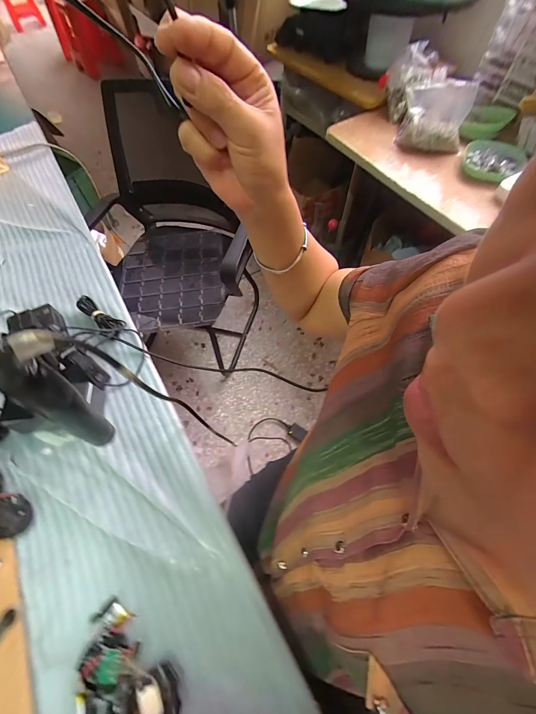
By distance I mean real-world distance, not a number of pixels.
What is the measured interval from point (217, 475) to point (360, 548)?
0.976m

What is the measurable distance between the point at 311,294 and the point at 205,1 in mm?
1877

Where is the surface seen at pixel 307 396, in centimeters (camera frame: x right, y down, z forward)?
(16.5, 16.6, 125.8)

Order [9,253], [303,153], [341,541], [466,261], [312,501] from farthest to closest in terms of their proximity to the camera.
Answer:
[303,153] → [9,253] → [312,501] → [341,541] → [466,261]

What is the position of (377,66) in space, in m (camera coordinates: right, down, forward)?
(0.351, -0.934, 0.972)

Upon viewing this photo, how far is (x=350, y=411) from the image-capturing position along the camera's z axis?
0.282m

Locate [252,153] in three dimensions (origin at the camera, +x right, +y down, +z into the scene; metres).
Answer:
(-0.012, -0.154, 0.229)

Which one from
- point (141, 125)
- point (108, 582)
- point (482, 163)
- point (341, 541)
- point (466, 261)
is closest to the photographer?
point (466, 261)

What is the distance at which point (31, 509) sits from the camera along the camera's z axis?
0.421 m

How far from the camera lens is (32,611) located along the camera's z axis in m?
0.371

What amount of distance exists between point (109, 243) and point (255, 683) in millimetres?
1551

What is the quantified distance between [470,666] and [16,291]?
2.753 feet

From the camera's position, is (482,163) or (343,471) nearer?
(343,471)

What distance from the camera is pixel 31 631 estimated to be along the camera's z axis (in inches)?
14.23

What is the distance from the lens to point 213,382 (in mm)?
1319

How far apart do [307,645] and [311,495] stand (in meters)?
0.275

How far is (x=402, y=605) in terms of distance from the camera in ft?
0.662

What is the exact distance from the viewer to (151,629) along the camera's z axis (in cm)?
35.6

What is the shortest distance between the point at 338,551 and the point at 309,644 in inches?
10.60

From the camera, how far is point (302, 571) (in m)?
0.359

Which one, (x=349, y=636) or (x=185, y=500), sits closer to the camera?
(x=349, y=636)

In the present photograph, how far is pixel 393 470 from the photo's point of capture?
226 millimetres
